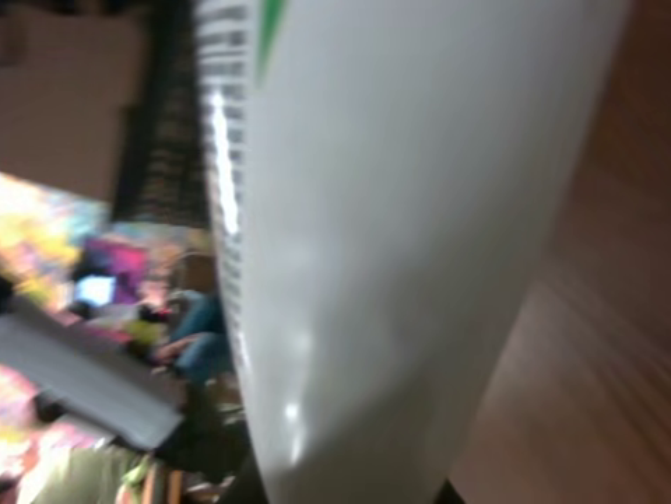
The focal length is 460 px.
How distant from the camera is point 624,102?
10.24 inches

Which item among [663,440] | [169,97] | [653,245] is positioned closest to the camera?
[663,440]

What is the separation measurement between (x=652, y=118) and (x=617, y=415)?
0.519 ft

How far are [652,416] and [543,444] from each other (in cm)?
6.6

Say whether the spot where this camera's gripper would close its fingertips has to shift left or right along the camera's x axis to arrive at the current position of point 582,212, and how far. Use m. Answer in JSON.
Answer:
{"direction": "right", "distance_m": 0.148}

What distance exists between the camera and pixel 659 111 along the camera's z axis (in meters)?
0.24

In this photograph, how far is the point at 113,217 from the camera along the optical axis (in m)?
0.58

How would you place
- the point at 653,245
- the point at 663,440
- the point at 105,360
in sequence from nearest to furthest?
1. the point at 663,440
2. the point at 653,245
3. the point at 105,360

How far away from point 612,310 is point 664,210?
56 millimetres

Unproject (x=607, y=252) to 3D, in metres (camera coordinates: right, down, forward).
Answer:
(0.151, 0.000, 0.249)

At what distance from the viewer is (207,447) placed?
0.49 meters

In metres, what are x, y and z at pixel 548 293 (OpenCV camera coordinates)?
(0.132, 0.025, 0.279)

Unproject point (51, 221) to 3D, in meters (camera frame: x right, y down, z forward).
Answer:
(-1.813, -0.192, 2.882)

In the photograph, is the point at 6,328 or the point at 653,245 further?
the point at 6,328

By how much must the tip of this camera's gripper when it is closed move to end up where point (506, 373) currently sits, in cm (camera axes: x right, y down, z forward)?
(11.1, 4.4, 19.9)

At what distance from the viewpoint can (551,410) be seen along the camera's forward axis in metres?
0.26

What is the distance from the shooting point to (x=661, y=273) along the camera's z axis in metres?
0.22

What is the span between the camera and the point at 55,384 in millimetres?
428

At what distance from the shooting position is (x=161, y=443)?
48.0 centimetres

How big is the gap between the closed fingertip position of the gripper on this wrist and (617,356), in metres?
0.20

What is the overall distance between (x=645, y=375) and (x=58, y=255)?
131.79 inches

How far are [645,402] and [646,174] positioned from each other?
0.385 ft

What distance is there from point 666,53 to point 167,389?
19.73 inches

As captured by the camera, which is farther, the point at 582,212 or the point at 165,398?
the point at 165,398

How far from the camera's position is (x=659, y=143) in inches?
9.29

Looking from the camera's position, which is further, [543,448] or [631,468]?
[543,448]

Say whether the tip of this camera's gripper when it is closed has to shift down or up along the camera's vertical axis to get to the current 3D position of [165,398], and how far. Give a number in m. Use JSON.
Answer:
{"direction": "down", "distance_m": 0.119}
